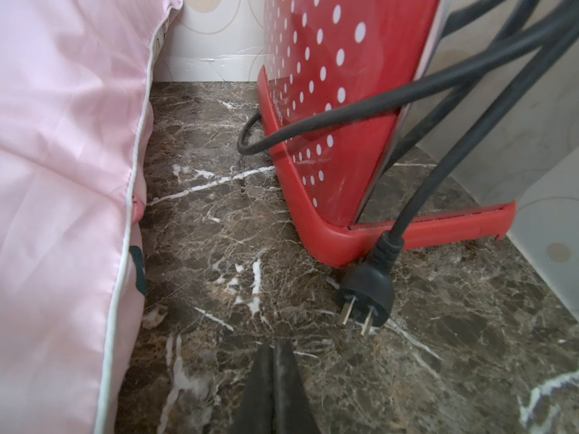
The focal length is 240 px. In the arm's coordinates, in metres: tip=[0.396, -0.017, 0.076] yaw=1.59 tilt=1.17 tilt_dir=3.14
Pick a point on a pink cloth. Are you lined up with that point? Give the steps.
Pink cloth: at (39, 69)
Where the gripper would land if lowered vertically: (267, 382)
Error right in the picture ≈ -0.136 m
Error up in the picture ≈ 0.121 m
Picture right, in the arm's axes = (cos(yaw), sin(yaw)) = (cos(1.59), sin(1.59)) = (-0.019, 1.000)
Picture up, in the arm's axes = (-sin(yaw), cos(yaw)) = (-1.000, -0.019)
Move = error right × picture right + error up × picture up = -0.136 × (-0.019, 1.000) + 0.121 × (-1.000, -0.019) = (-0.118, -0.138) m
Goal = tip + move = (0.396, -0.017) + (-0.118, -0.138) = (0.278, -0.155) m
Length of the move = √((-0.118)² + (-0.138)²) = 0.182 m
Lined up (within 0.02 m)? 0.182 ≥ 0.02, so no
